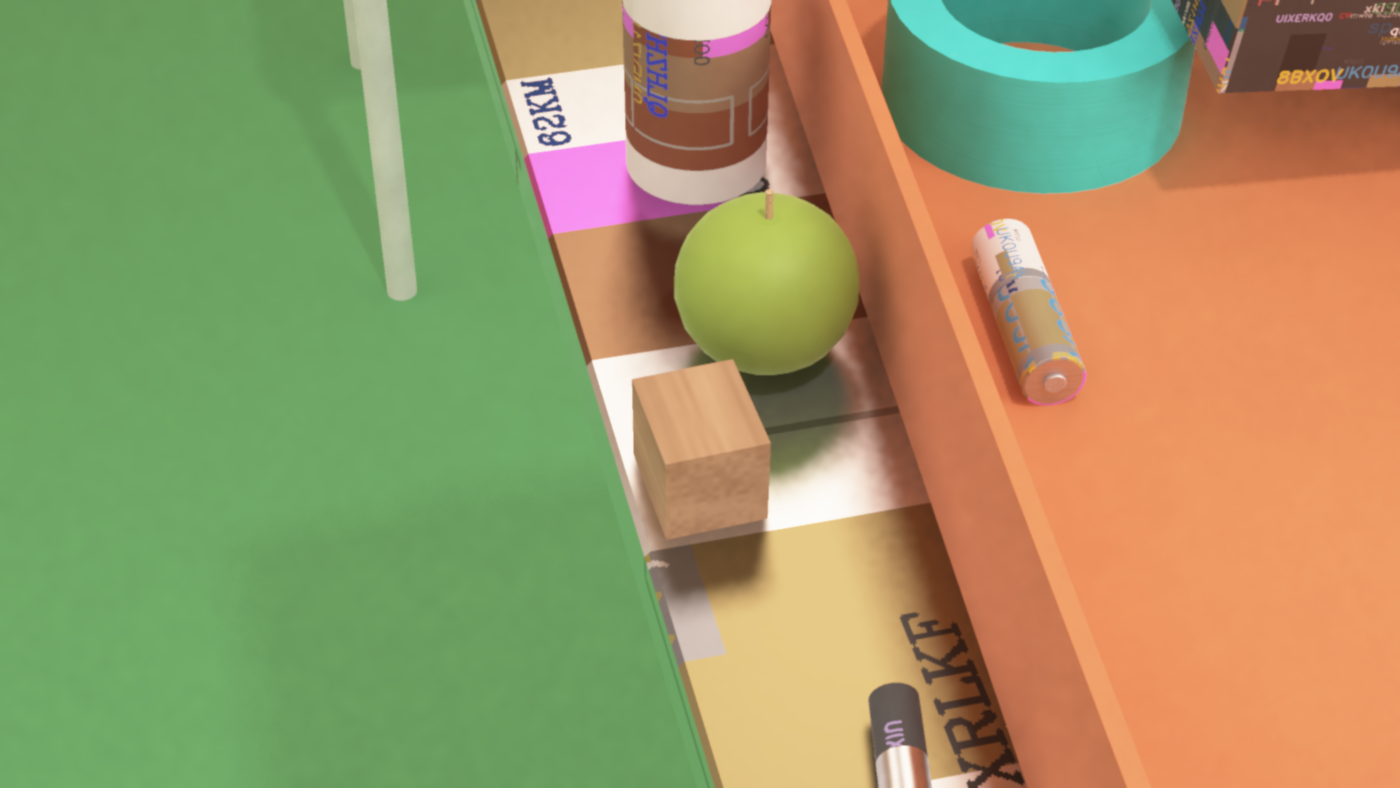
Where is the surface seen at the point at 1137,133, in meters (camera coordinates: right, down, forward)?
(0.154, -0.092, 0.806)

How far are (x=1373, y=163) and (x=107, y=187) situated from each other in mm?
1677

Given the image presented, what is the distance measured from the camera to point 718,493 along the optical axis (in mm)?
687

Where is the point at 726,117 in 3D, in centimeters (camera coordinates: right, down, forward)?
(0.9, -9.5, 78.9)

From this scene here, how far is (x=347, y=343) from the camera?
2110 millimetres

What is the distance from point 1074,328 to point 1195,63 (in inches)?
6.49

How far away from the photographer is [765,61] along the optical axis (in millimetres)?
790

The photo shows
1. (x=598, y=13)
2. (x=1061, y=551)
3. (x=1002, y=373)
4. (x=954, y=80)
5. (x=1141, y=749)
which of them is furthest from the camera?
(x=598, y=13)

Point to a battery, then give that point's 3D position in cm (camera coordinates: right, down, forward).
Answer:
(1027, 313), at (10.5, -2.6, 73.5)

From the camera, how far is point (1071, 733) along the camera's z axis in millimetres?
576

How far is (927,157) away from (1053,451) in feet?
0.496

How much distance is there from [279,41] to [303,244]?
0.349 meters

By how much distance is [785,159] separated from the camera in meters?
0.832

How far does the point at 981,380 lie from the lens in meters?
0.636

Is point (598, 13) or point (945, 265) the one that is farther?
point (598, 13)

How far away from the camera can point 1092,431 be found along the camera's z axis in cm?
72.4

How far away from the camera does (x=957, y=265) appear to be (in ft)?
2.571

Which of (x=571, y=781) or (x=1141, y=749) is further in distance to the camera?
(x=571, y=781)
